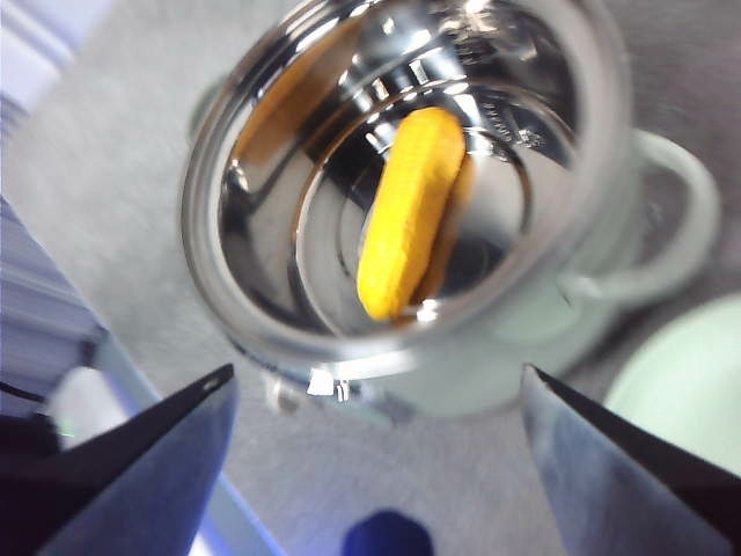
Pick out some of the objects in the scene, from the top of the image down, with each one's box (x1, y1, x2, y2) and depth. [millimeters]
- yellow toy carrot: [357, 108, 465, 320]; 301 mm
- light green lid: [606, 294, 741, 476]; 275 mm

